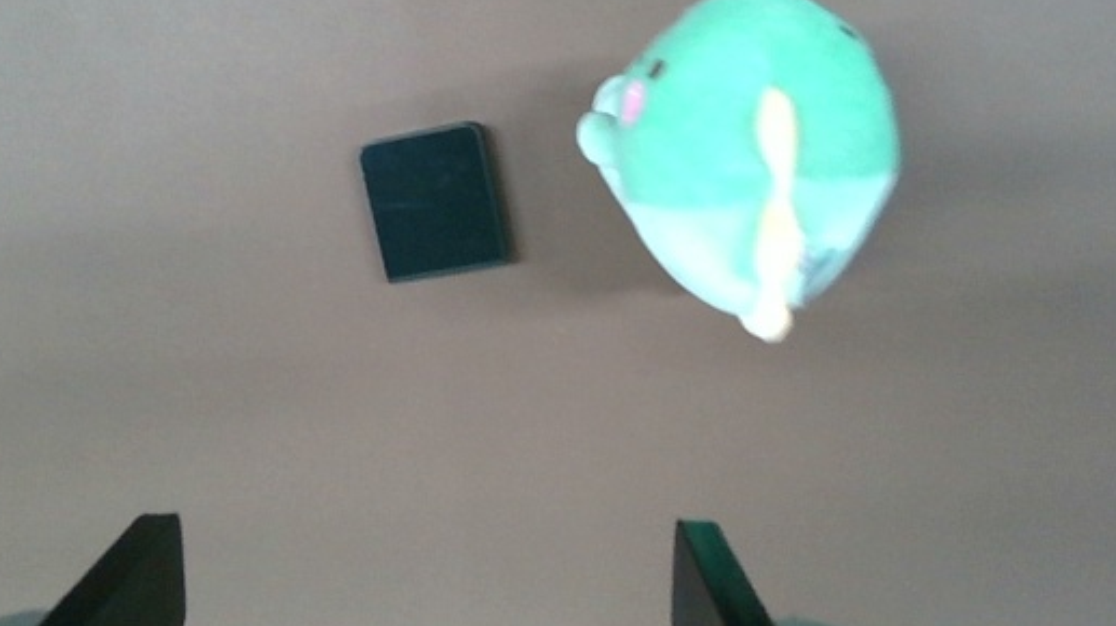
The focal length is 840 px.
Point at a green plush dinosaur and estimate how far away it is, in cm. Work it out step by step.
Position in the image: (741, 141)
Opposite edges: (652, 252), (862, 41)
Apparent size = sqrt((862 - 652)^2 + (252 - 41)^2) = 298 px
Actual size ≈ 10.8 cm
Distance from the camera = focal length * actual size / apparent size = 840 * 10.8 / 298 = 30.4 cm
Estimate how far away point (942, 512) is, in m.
0.485
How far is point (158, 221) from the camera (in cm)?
51.6
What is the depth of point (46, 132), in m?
0.514
